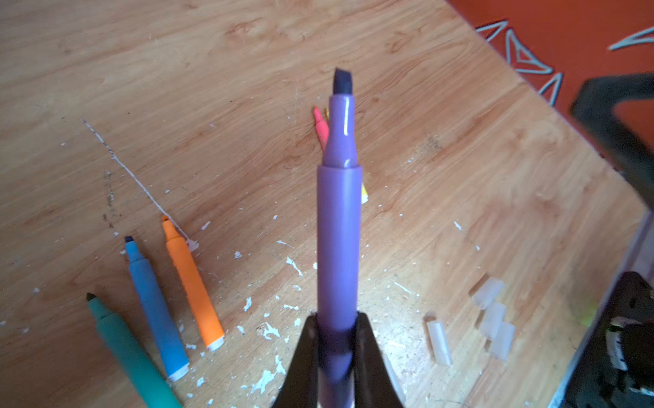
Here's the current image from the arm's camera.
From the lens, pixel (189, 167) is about 10 in away.
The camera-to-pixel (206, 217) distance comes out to 9 in.
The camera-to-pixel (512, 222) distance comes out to 12 in.
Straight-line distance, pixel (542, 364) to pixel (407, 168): 10 in.
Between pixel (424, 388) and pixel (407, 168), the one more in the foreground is pixel (424, 388).
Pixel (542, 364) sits 10 in from the camera.
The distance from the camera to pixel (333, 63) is 13 in.
